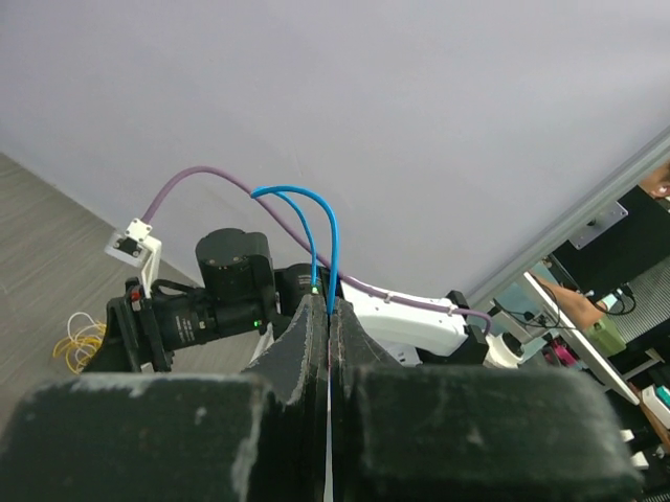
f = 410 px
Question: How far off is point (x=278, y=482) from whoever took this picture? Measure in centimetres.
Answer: 4.8

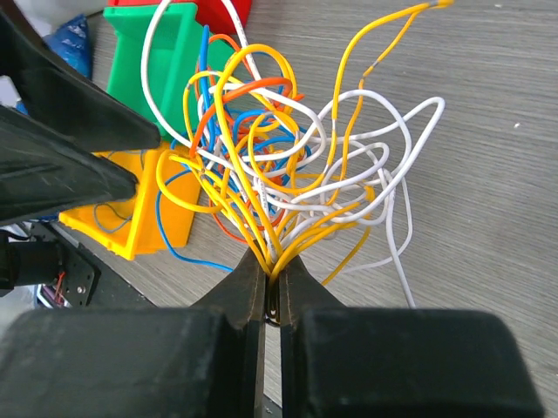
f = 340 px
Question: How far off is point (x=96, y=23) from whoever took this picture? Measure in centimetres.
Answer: 51.7

